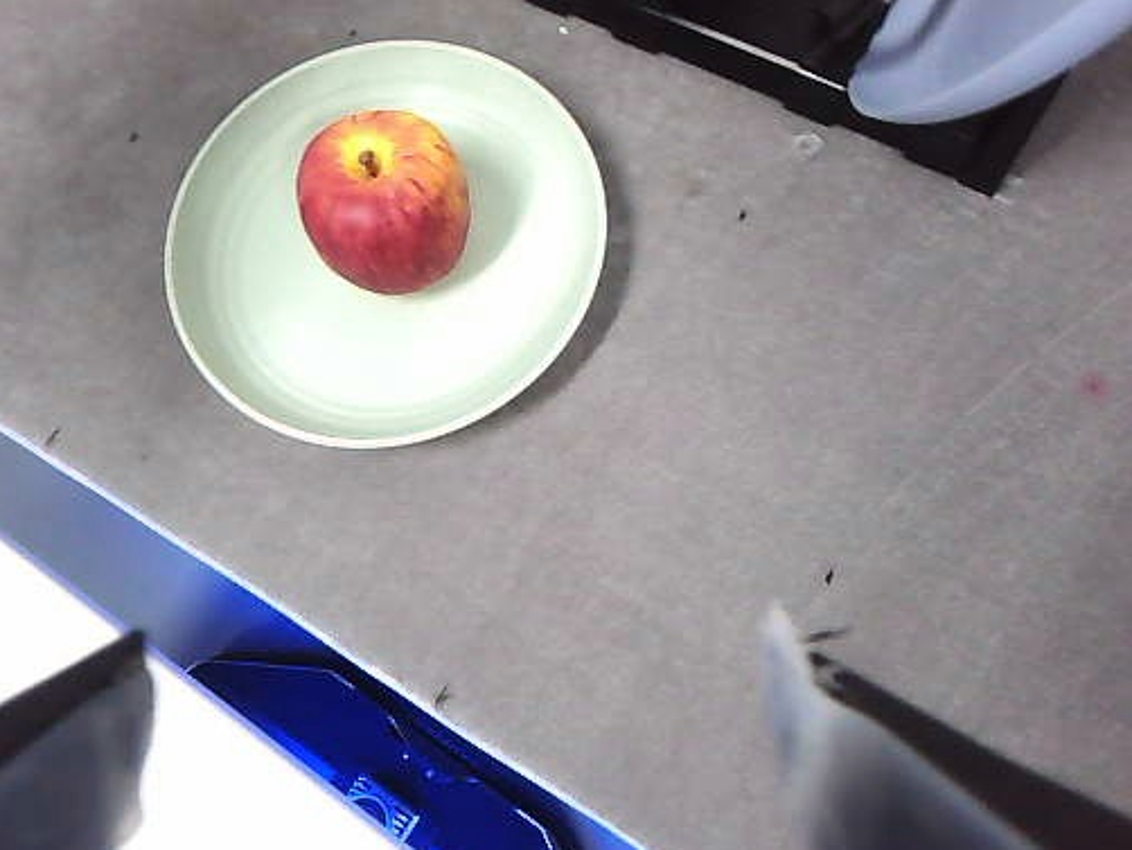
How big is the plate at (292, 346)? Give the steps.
True span ≈ 19.8 cm
Edges: (165, 245), (605, 245)
Span in the image = 605 - 165 = 440 px
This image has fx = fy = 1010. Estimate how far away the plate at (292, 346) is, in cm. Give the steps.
Distance from the camera = focal length · true span / span in the image = 1010 · 19.8 / 440 = 45.5 cm
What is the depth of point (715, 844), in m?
0.386
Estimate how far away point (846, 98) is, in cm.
44.3
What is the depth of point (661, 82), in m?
0.482
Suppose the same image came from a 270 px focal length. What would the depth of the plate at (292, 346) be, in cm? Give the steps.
Distance from the camera = focal length · true span / span in the image = 270 · 19.8 / 440 = 12.2 cm
